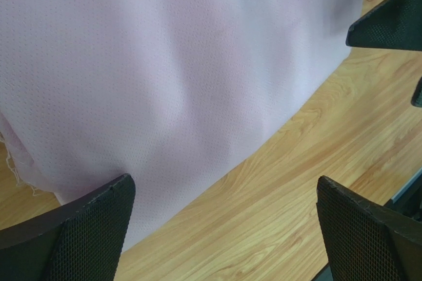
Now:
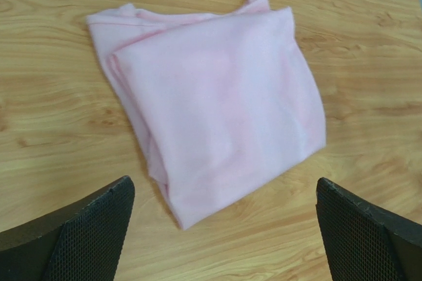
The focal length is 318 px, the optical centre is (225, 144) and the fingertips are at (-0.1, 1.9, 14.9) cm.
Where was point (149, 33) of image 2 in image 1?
out of view
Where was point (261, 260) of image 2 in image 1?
[260, 236]
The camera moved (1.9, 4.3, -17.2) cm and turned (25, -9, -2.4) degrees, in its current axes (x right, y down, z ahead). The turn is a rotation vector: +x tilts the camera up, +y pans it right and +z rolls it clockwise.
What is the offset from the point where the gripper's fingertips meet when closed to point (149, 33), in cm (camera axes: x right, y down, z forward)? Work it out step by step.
In image 1: out of view, so can't triangulate
Depth ~ 32.5 cm
Right of the camera = (x - centre x) * depth / focal length = (149 - 225) * 32.5 / 318 = -7.8 cm
Down from the camera = (y - centre y) * depth / focal length = (33 - 144) * 32.5 / 318 = -11.3 cm
Offset = (right, down, depth) - fingertips = (-7.8, -11.3, 32.5) - (-0.1, 1.9, 14.9) = (-7.7, -13.2, 17.6) cm
Would the fingertips close on that exact spot? no
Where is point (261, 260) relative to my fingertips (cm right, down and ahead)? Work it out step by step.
In image 1: (260, 236)
Lens distortion: small
With the camera's turn undone = (260, 236) rotated by (-25, 9, 2.4) degrees = (322, 433)
Shift in y = 433 - 260 = 173 px
Pixels from centre = 433 - 144 = 289 px
Depth = (focal length * move down - pixels from centre * move ahead) / shift = (318 * 4.3 - 289 * (-17.2)) / 173 = (1367.4 - (-4970.8)) / 173 = 6338.2 / 173 = 36.6 cm
Right of the camera ~ 4.2 cm
Down from the camera ~ 13.5 cm
Offset = (right, down, depth) - fingertips = (4.2, 13.5, 36.6) - (-0.1, 1.9, 14.9) = (4.3, 11.6, 21.7) cm
Would the fingertips close on that exact spot? no
